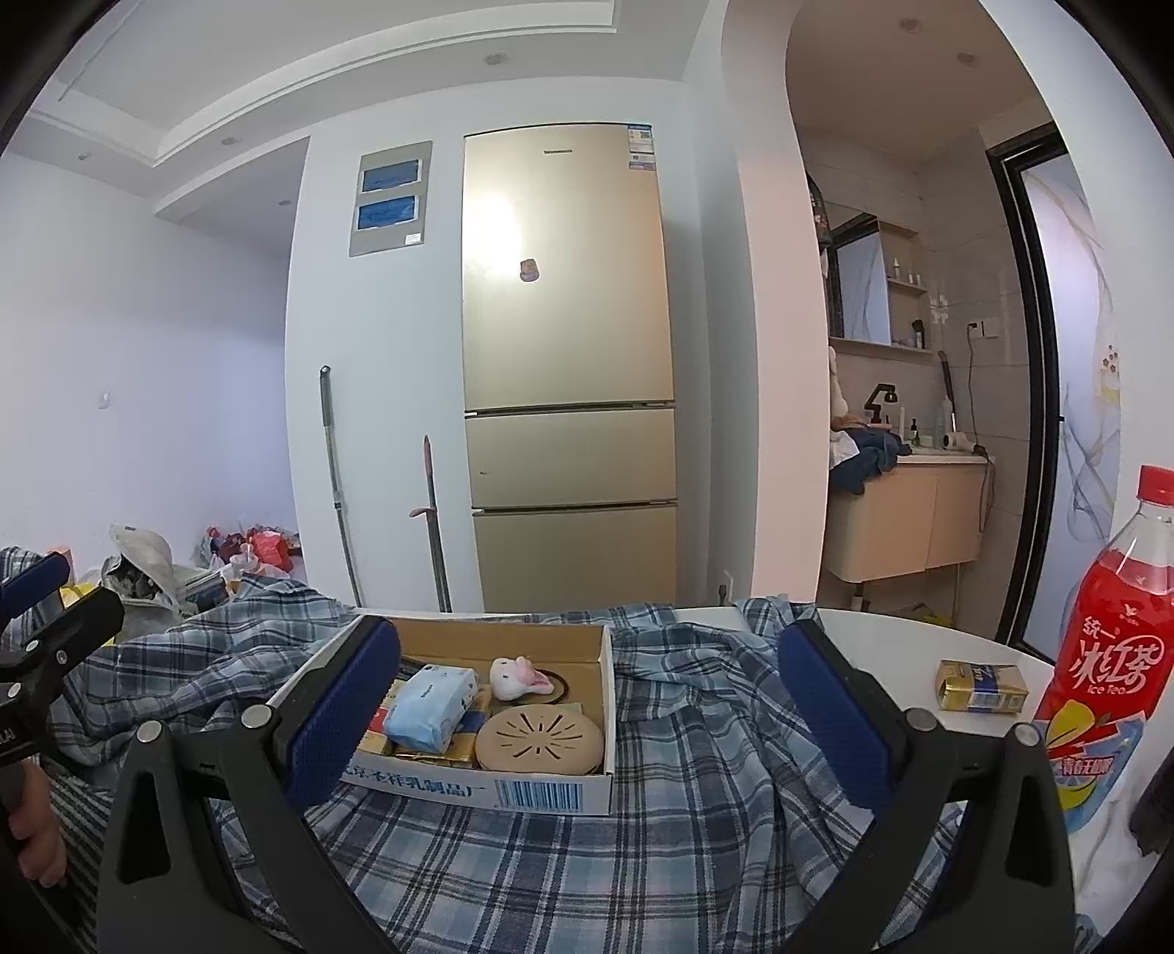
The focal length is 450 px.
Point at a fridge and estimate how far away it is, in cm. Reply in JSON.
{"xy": [569, 352], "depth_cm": 107.2}
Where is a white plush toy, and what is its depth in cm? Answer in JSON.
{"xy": [511, 677], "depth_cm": 33.3}
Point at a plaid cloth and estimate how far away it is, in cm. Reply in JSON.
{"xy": [731, 826], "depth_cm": 19.6}
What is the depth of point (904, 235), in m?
1.448
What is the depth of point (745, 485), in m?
1.325
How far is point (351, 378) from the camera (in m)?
1.562
